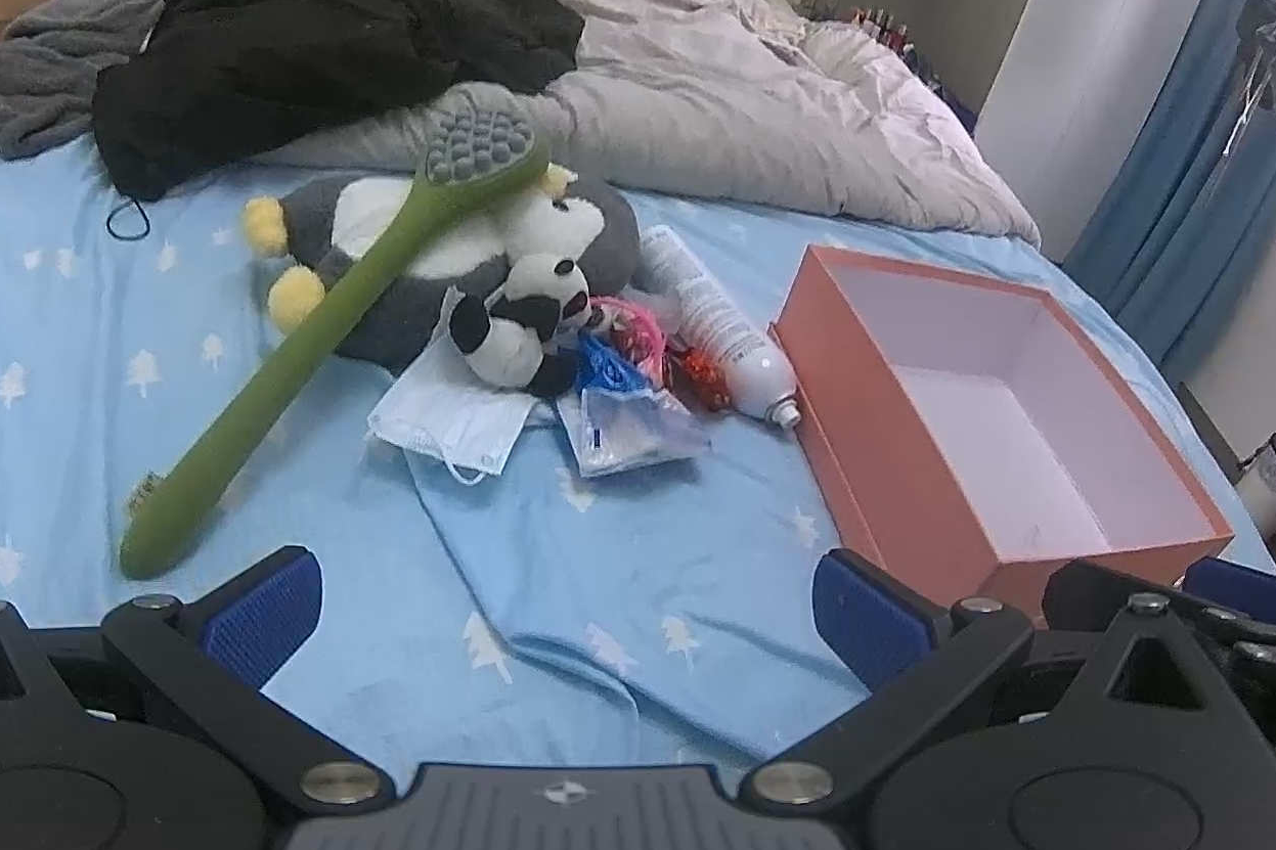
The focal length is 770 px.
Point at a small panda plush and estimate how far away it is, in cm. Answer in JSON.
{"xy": [506, 332], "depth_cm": 54.0}
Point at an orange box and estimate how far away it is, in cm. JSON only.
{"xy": [977, 448], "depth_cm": 65.3}
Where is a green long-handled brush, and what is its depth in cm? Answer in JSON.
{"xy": [482, 158], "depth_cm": 56.0}
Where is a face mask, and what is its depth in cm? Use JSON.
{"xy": [443, 415], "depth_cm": 51.1}
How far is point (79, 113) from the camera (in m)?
0.755
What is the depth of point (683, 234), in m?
0.822
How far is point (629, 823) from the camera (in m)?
0.055
